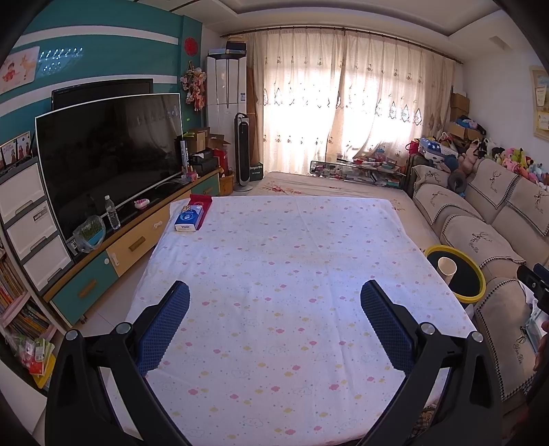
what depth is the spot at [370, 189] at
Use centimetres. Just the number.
224.0
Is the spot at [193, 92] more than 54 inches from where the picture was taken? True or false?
True.
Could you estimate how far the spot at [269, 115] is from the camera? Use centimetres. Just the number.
268.6
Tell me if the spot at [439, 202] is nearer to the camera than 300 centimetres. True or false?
True.
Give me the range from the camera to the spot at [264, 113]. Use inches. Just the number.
105.5
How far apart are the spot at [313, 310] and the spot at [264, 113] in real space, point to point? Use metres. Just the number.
2.946
